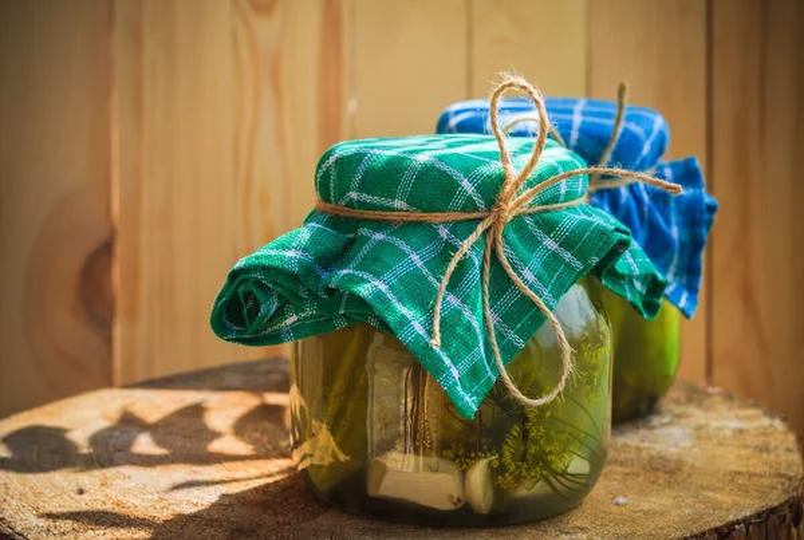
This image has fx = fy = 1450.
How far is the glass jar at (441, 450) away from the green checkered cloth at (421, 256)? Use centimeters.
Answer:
That's roughly 6.6 centimeters.
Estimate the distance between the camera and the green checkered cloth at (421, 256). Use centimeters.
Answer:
Depth: 48.2 centimeters.
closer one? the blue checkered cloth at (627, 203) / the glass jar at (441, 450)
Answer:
Should be the glass jar.
